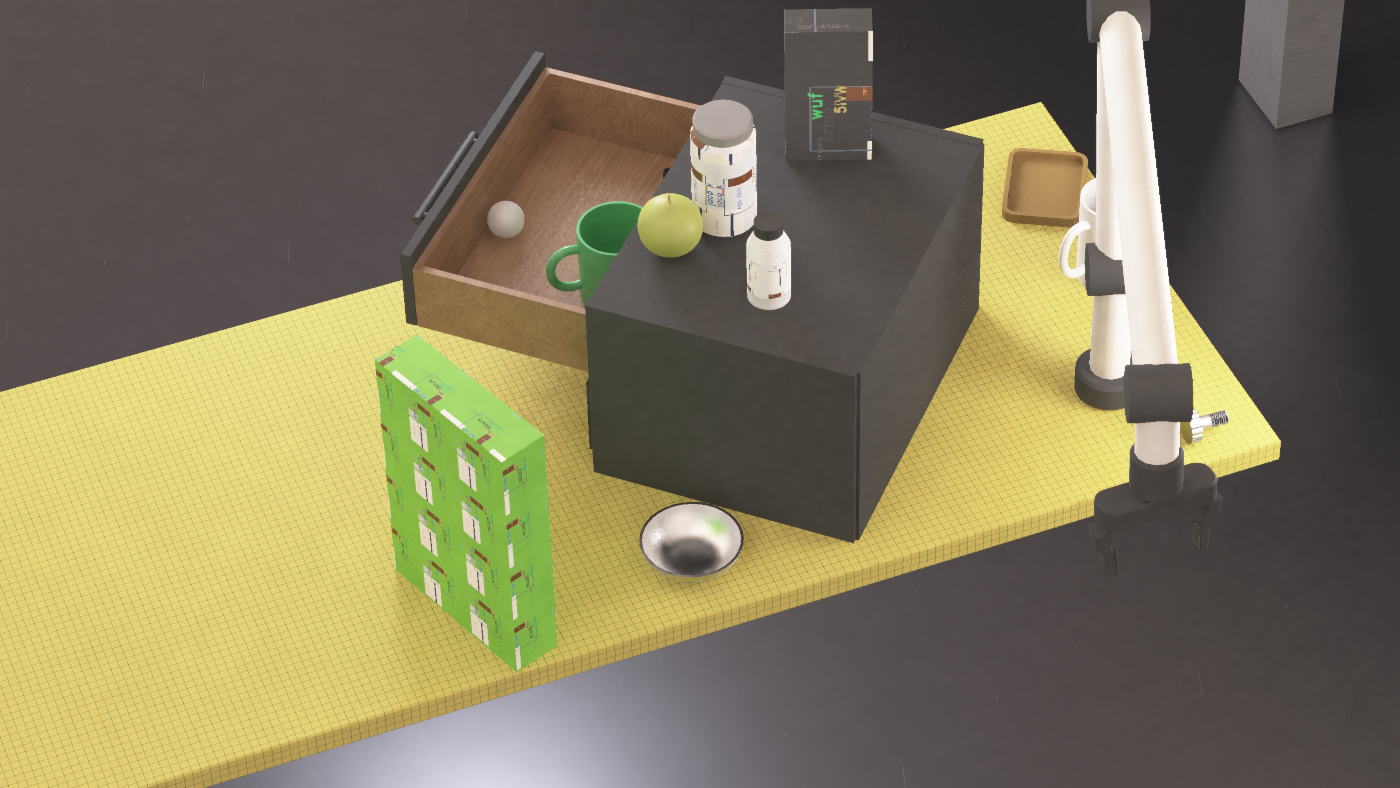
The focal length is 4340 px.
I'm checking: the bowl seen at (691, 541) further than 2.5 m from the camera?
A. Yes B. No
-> A
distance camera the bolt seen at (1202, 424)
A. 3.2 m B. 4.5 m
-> B
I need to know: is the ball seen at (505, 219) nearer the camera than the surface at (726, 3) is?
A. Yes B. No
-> A
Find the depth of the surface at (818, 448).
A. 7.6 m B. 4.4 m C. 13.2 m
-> B
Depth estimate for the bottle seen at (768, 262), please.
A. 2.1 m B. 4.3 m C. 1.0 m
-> B
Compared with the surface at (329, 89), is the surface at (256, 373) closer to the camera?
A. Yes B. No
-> A
